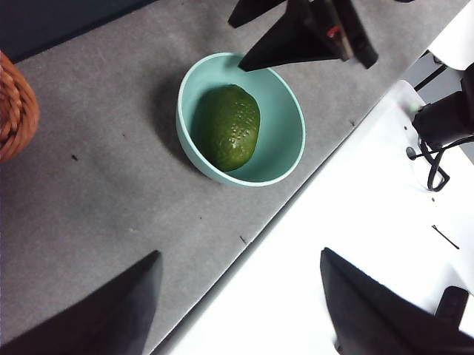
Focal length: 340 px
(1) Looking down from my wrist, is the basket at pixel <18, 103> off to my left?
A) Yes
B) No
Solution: A
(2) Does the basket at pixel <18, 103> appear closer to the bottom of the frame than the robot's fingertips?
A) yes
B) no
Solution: B
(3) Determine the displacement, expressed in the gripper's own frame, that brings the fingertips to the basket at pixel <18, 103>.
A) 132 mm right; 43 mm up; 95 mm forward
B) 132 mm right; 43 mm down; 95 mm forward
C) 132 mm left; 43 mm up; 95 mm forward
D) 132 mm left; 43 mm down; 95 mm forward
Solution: C
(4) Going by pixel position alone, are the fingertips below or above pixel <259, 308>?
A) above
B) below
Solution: A
